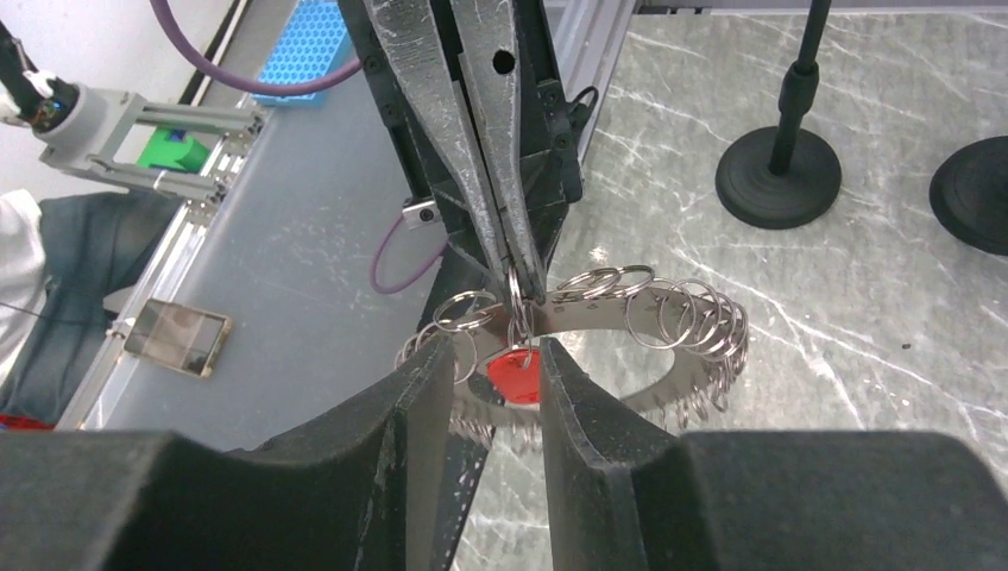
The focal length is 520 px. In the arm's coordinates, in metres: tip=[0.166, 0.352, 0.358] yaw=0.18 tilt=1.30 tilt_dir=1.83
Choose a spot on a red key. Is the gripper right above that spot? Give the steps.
Red key: at (515, 366)
Where the gripper would land: (518, 369)
Offset right in the image ≈ -0.003 m
Offset up in the image ≈ 0.002 m
Image right, in the arm's axes = (cos(yaw), sin(yaw)) = (cos(0.18), sin(0.18)) = (0.984, 0.179)
Image up, in the arm's axes = (-sin(yaw), cos(yaw)) = (-0.179, 0.984)
Move = offset right × image right + offset up × image up = -0.003 × (0.984, 0.179) + 0.002 × (-0.179, 0.984) = (-0.003, 0.001) m
Goal = tip + move = (0.166, 0.352) + (-0.003, 0.001) = (0.163, 0.353) m
Length of the move = √((-0.003)² + 0.001²) = 0.003 m
Lined up (within 0.02 m)? 0.003 < 0.02, so yes
